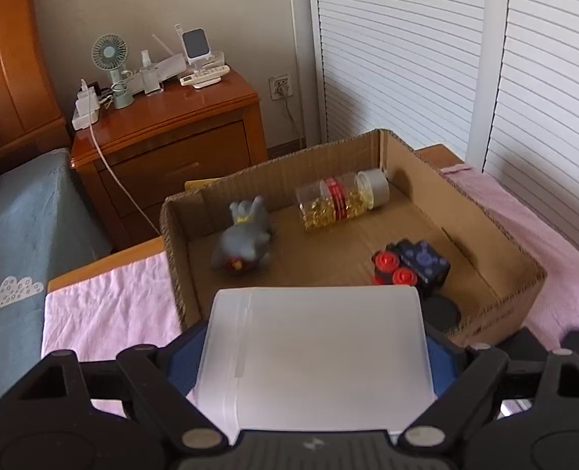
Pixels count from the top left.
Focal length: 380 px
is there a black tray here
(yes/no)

no

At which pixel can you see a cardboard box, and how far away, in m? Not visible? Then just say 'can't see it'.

(496, 318), 0.222 m

